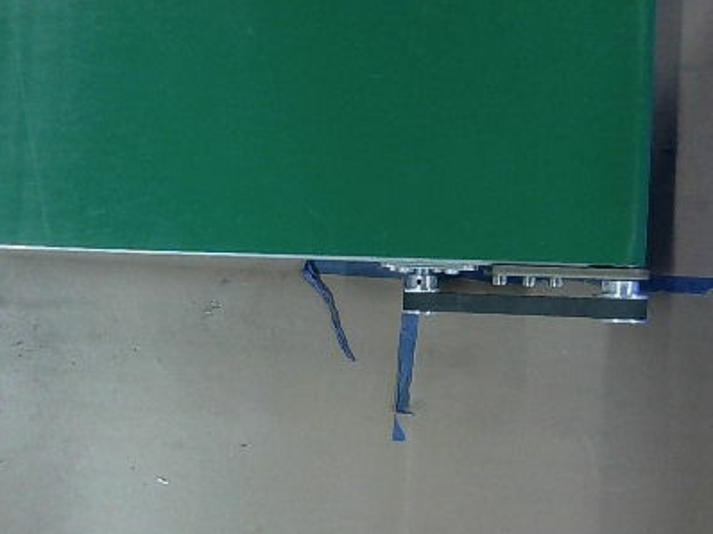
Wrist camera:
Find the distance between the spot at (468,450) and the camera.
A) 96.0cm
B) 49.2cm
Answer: B) 49.2cm
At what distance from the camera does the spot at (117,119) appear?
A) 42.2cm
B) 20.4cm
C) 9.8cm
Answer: A) 42.2cm
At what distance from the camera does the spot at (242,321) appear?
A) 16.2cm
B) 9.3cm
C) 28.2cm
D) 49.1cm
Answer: D) 49.1cm
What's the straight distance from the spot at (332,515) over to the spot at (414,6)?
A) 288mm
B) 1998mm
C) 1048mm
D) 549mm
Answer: A) 288mm
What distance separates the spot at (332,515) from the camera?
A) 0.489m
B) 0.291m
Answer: A) 0.489m
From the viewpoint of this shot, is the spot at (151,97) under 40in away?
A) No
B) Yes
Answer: B) Yes
